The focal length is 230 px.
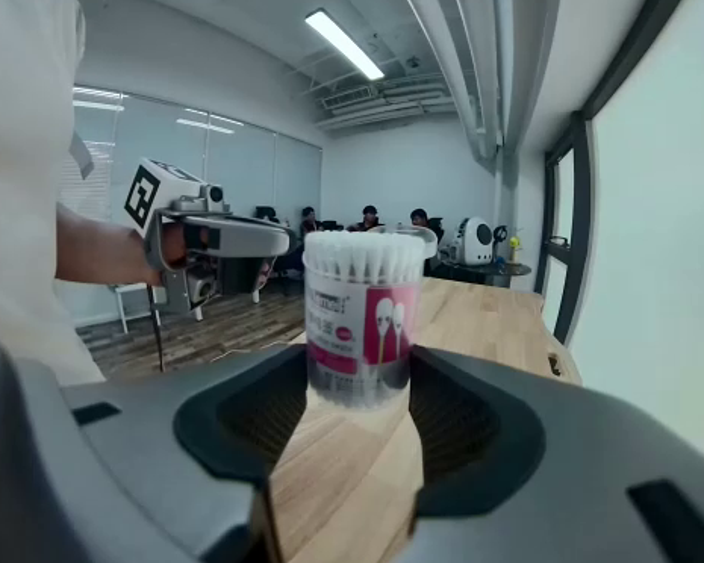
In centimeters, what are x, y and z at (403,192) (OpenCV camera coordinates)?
(85.8, -145.3, 347.4)

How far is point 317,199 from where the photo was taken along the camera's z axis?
421.2cm

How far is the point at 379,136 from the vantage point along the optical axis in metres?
3.48

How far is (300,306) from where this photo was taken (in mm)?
2801

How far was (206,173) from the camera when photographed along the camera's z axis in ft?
7.70

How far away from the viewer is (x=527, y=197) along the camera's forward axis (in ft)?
5.80

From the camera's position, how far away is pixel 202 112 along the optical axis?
79.02 inches

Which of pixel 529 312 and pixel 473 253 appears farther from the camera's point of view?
pixel 473 253

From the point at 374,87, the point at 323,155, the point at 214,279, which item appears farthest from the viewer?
the point at 323,155

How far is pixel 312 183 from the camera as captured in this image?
401.3cm

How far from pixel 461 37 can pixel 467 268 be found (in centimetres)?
277.7

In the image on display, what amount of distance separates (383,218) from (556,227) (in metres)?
2.60

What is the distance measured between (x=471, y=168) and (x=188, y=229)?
3.69 m

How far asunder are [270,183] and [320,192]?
4.069 feet

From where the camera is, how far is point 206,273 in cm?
23.2

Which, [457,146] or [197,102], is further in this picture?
[457,146]

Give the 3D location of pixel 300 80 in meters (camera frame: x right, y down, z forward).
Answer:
(-0.971, -3.488, 2.979)
